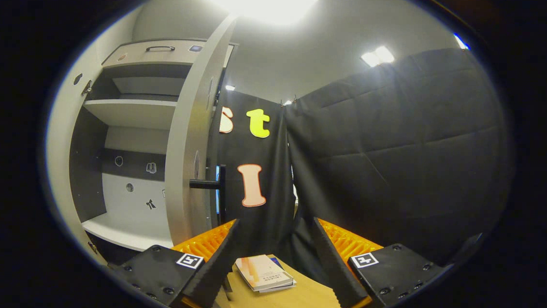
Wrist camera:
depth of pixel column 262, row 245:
33in
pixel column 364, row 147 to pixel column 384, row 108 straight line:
11in
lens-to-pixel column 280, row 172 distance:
41in
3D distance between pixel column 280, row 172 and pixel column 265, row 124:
16in
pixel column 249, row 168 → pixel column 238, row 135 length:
10in
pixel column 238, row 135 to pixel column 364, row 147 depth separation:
10in
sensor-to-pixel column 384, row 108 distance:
24in
